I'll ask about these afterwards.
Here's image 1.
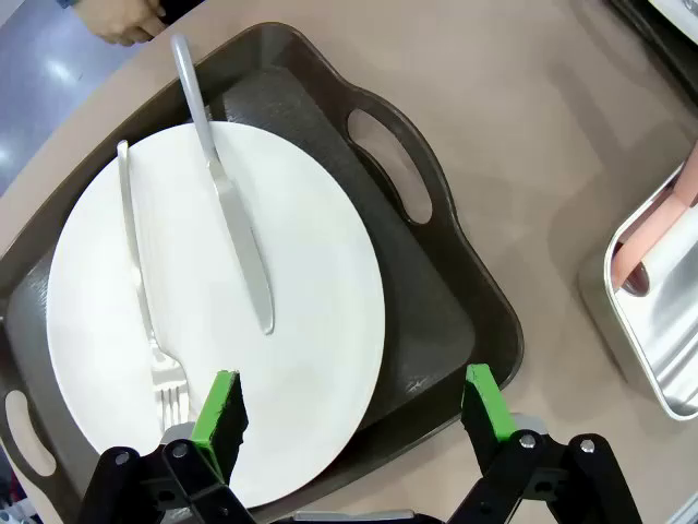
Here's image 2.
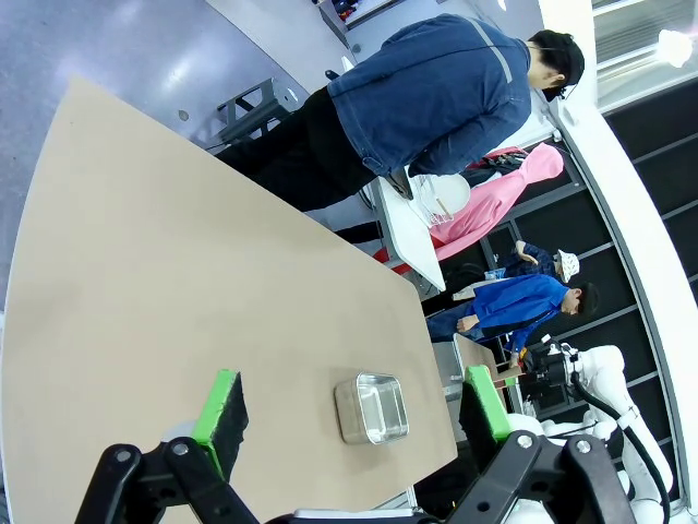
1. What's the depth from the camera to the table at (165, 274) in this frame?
17.4 inches
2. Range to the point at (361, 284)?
37.0 inches
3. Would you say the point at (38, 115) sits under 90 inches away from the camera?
Yes
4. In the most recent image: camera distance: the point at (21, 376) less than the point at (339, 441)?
Yes
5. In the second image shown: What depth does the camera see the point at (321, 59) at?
133.6 inches
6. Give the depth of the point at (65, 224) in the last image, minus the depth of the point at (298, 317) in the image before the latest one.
4.3 inches
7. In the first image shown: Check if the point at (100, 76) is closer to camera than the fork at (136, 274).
No
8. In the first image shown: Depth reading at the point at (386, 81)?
10.0 inches
